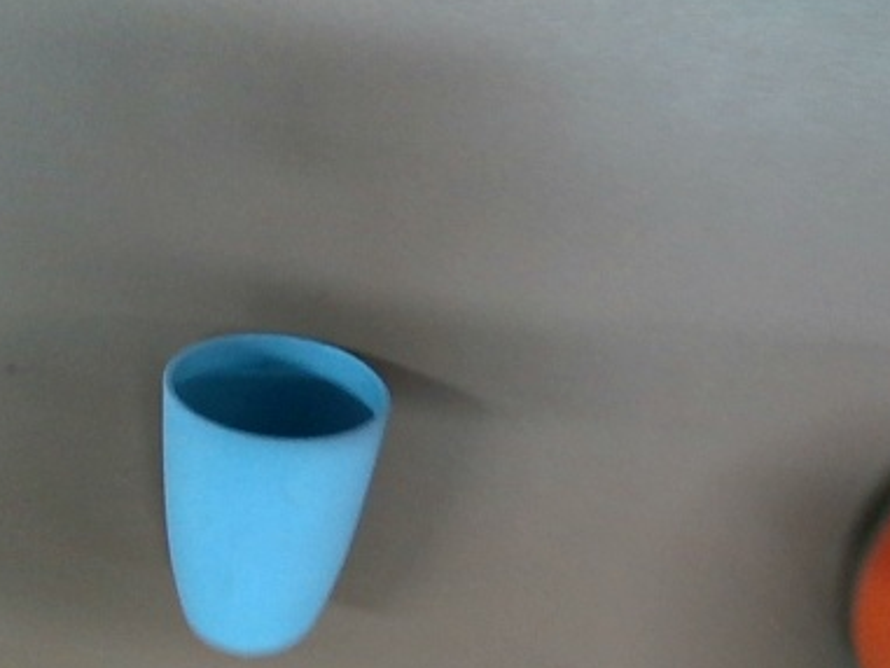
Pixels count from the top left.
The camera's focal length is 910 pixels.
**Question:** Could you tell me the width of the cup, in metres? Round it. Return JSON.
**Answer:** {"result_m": 0.07}

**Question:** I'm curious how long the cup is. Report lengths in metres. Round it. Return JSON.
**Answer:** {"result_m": 0.12}

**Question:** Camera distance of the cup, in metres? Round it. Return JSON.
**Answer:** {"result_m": 0.30}

